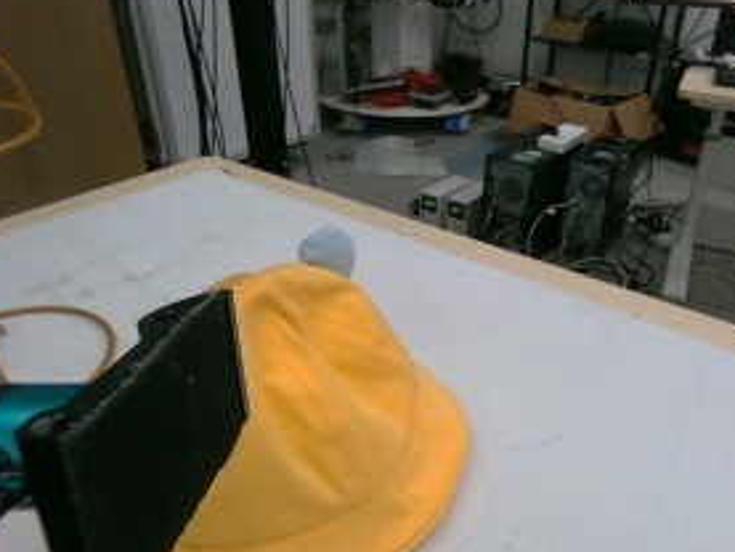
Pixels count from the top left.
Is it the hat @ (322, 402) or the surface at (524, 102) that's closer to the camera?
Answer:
The hat @ (322, 402)
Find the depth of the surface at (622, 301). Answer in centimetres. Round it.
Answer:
51 centimetres
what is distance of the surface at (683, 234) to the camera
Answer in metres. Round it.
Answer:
1.75 metres
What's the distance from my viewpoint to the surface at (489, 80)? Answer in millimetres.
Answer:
3475 millimetres
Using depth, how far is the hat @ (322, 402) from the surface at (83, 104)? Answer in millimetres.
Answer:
2038 millimetres
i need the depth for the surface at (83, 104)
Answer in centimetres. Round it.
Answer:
202 centimetres
